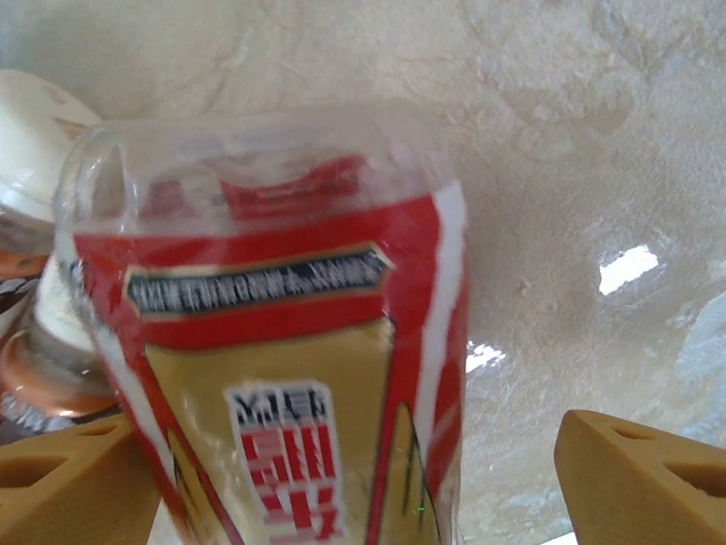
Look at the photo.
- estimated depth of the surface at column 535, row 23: 9.2 centimetres
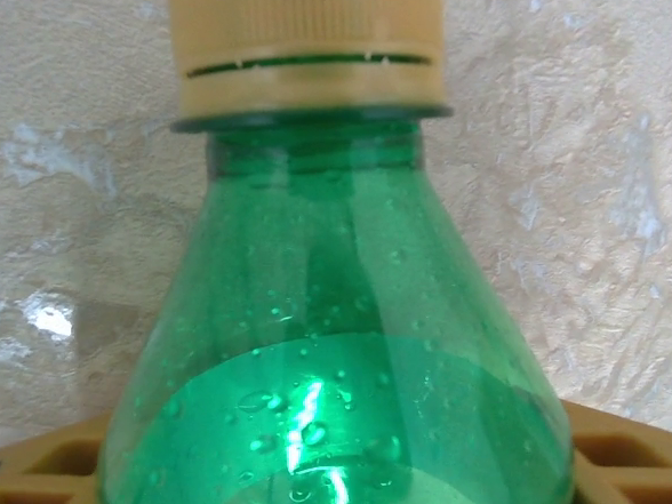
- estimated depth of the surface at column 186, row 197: 8.2 centimetres
